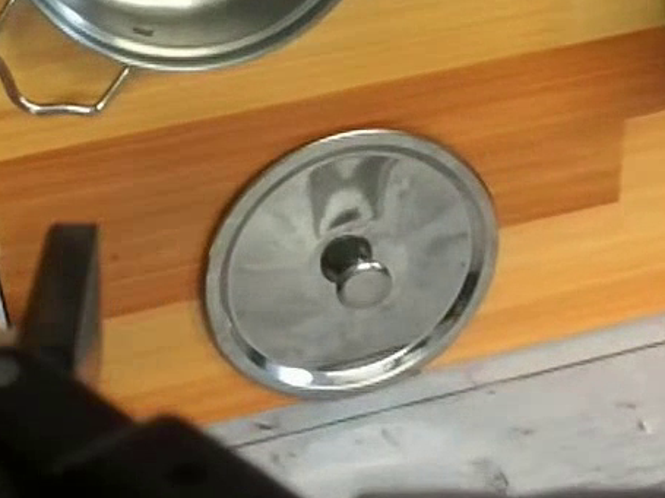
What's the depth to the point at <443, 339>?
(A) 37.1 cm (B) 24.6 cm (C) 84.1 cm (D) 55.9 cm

(A) 37.1 cm

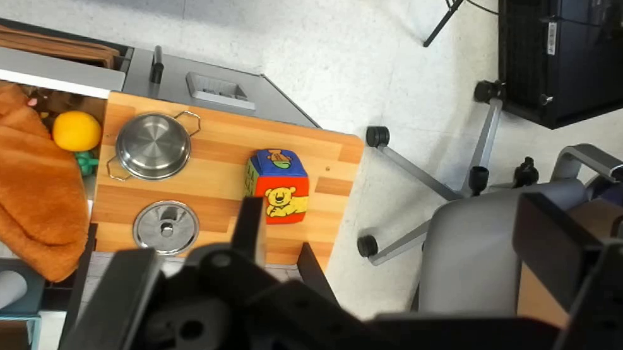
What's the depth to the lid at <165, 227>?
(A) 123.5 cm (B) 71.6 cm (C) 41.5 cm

(B) 71.6 cm

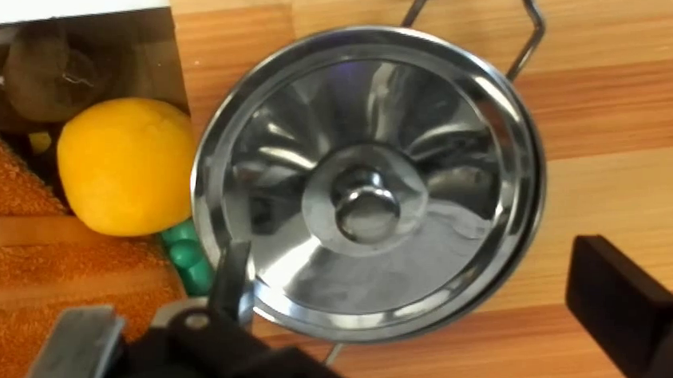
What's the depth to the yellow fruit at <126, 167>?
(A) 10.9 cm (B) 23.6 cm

(B) 23.6 cm

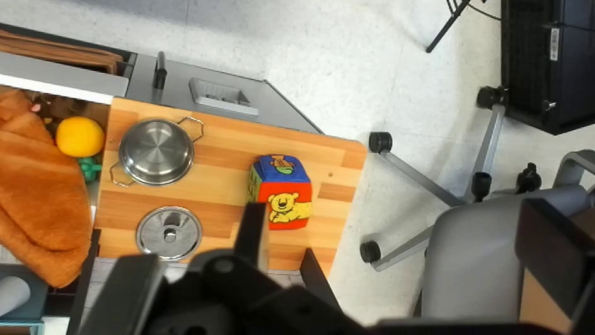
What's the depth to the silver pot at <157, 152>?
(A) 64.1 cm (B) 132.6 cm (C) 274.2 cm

(A) 64.1 cm

